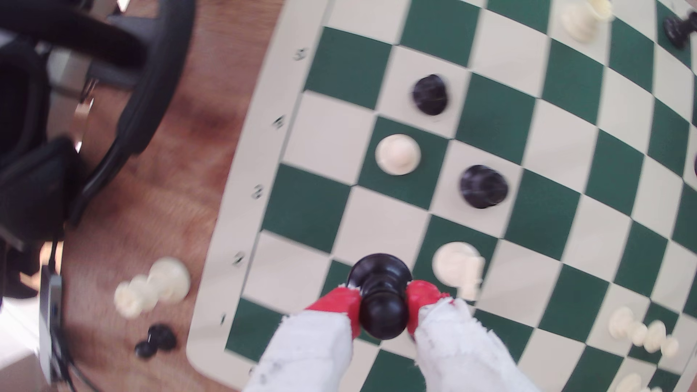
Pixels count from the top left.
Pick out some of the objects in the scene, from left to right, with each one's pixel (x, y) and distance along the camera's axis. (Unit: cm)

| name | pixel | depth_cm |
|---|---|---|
| white chess piece | [168, 280] | 20.4 |
| white chess piece | [398, 154] | 20.4 |
| green white chessboard | [406, 130] | 21.1 |
| white chess piece | [459, 265] | 20.3 |
| white chess piece | [620, 321] | 20.9 |
| white chess piece | [637, 331] | 20.1 |
| white chess piece | [656, 336] | 20.5 |
| white chess piece | [669, 348] | 18.7 |

